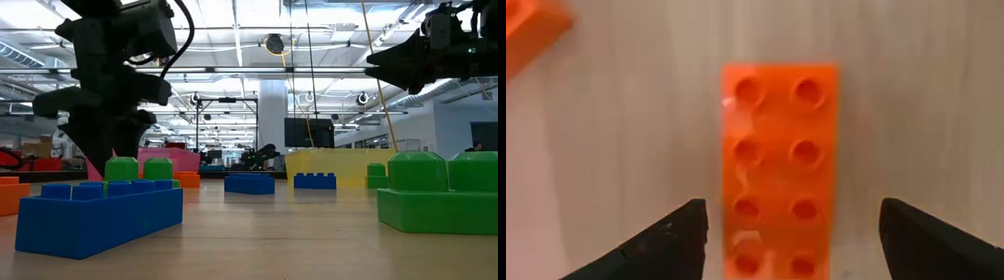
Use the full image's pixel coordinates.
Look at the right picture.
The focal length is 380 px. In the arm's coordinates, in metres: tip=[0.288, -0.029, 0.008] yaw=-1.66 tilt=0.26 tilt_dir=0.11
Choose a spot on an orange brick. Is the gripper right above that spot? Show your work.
Orange brick: at (779, 171)
Where the gripper would land: (795, 223)
Offset right in the image ≈ -0.005 m
Offset up in the image ≈ 0.016 m
Image right, in the arm's axes = (cos(yaw), sin(yaw)) = (cos(-1.66), sin(-1.66)) = (-0.089, -0.996)
Image up, in the arm's axes = (-sin(yaw), cos(yaw)) = (0.996, -0.089)
Move = offset right × image right + offset up × image up = -0.005 × (-0.089, -0.996) + 0.016 × (0.996, -0.089) = (0.016, 0.004) m
Goal = tip + move = (0.288, -0.029) + (0.016, 0.004) = (0.304, -0.025) m
Length of the move = √(0.016² + 0.004²) = 0.016 m
Lined up (within 0.02 m)? 0.016 < 0.02, so yes
